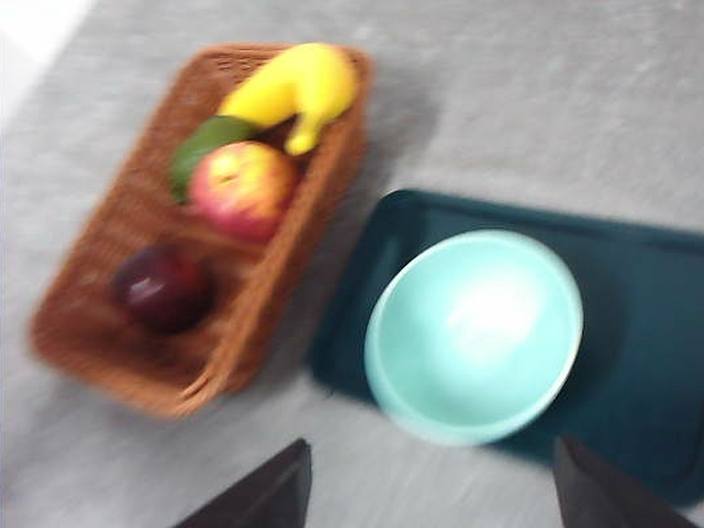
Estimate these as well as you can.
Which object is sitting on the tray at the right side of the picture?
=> It is a light mint-coloured bowl.
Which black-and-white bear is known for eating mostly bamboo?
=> The giant panda
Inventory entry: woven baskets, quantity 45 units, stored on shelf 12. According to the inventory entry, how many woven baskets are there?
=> There are 45 units of woven baskets.
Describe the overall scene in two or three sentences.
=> A brown woven basket holding colourful fruit-like items sits on a grey surface. Beside it, a pale mint bowl rests on a dark teal tray. The dark tips of a gripper show at the bottom edge, and the picture is somewhat blurry.
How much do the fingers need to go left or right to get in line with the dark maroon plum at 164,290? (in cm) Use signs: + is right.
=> -18.9
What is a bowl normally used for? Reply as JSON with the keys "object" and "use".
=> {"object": "bowl", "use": "holding food or liquids"}
